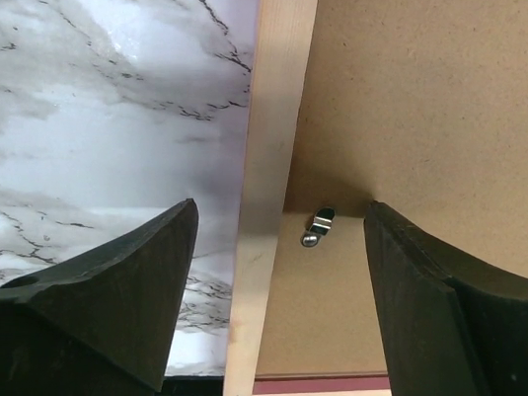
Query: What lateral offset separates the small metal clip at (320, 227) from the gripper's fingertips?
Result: Probably 1.5 cm to the right.
